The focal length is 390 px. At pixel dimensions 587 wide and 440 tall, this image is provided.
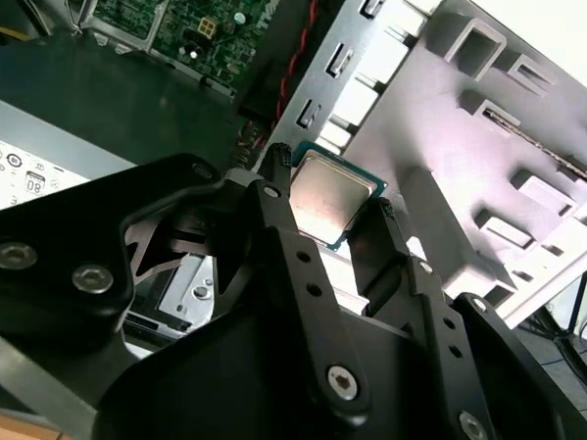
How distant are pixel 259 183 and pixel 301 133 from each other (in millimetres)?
46

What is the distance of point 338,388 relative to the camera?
6.2cm

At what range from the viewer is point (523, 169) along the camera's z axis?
1.090ft

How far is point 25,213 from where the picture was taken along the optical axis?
0.232 feet

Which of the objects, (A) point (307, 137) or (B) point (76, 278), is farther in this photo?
(A) point (307, 137)

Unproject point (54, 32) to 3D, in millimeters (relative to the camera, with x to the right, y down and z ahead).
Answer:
(-179, -140, 289)

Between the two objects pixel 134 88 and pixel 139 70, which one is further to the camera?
pixel 139 70

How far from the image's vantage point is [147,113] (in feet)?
0.731

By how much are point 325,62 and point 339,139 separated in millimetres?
198

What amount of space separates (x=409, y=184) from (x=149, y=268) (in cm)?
28.1

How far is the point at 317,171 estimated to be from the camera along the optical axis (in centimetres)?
14.3

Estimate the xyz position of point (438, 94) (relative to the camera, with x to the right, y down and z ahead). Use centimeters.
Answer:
(11.5, -9.9, 30.3)

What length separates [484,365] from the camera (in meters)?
0.102

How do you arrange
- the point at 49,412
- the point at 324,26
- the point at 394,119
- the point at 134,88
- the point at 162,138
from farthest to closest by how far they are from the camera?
the point at 394,119 → the point at 134,88 → the point at 162,138 → the point at 324,26 → the point at 49,412

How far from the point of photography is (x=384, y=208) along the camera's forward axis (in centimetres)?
14.5

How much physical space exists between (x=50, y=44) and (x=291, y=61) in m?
0.169

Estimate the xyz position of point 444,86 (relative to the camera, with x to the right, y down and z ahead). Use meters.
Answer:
(0.118, -0.104, 0.299)

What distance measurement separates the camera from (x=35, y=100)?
0.583 feet

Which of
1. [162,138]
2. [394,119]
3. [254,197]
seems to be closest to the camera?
[254,197]

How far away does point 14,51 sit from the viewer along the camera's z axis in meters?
0.201

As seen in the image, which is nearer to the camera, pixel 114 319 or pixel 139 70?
pixel 114 319

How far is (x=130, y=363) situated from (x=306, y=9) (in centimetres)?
12.9

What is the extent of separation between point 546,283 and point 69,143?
17.76 inches
